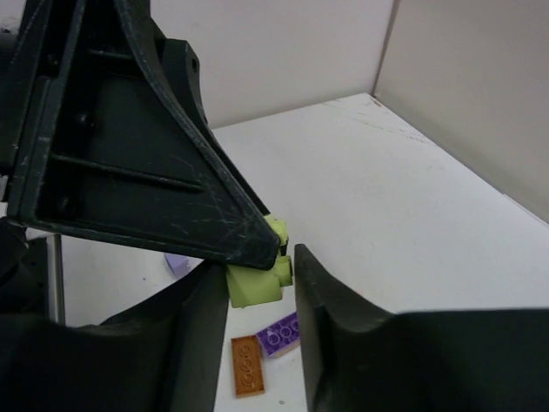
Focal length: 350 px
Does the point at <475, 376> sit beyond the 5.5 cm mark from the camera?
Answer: No
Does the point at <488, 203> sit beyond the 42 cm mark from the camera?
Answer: Yes
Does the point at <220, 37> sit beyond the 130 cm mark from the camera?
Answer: No
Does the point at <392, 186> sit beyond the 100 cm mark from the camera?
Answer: No
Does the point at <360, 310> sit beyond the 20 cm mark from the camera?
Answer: No
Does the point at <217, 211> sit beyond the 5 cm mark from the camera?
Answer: Yes
